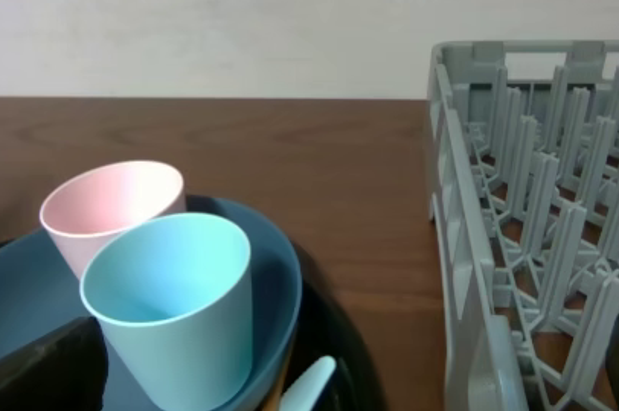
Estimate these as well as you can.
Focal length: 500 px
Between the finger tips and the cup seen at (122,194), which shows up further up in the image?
the cup seen at (122,194)

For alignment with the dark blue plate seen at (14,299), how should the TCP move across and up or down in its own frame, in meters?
left: 0.203 meters and down: 0.114 meters

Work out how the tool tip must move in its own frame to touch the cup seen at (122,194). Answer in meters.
left: 0.142 meters, down: 0.061 meters and forward: 0.193 meters

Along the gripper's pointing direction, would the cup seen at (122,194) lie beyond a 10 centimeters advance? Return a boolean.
true

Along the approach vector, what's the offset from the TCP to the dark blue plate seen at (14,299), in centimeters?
15.9 centimeters

